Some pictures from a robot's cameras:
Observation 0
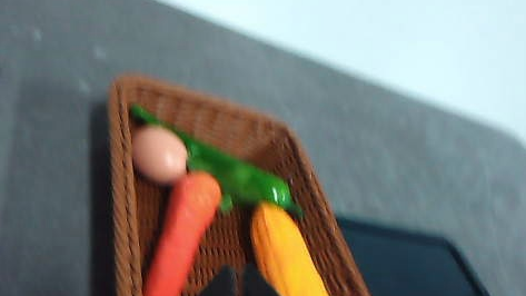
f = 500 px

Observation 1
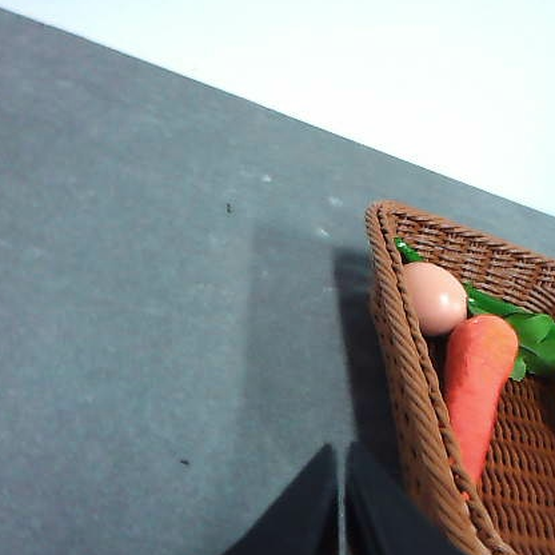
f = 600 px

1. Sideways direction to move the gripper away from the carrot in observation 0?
Right.
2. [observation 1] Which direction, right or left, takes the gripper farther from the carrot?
Left.
